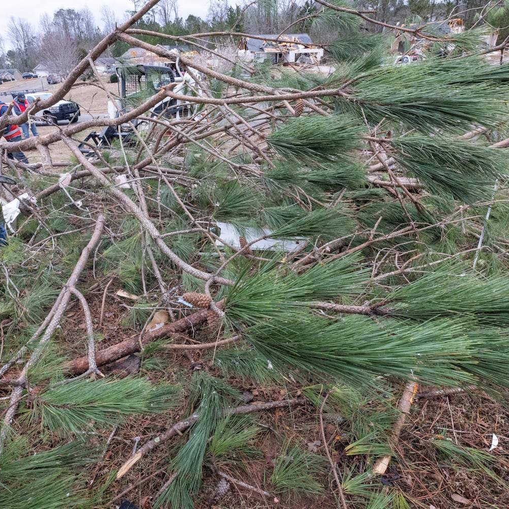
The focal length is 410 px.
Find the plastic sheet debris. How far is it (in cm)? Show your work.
Location: (254, 235)
Edges: (220, 233), (301, 246)
Size in pixels = sqrt((301 - 220)**2 + (246 - 233)**2) = 82 px
Real size ~ 75.0 cm
Depth = focal length * real size / size in pixels = 410 * 75.0 / 82 = 375.0 cm
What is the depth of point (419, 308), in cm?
194.0
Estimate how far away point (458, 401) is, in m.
3.416
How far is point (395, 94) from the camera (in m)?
2.366
